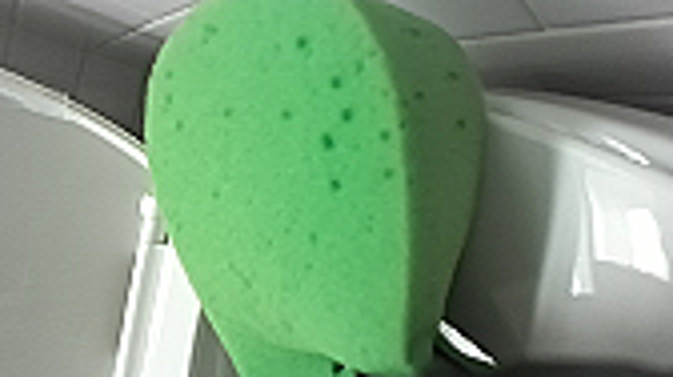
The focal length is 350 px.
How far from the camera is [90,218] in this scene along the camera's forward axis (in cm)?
32.0

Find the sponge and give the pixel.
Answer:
(310,190)

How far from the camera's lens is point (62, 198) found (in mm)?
315
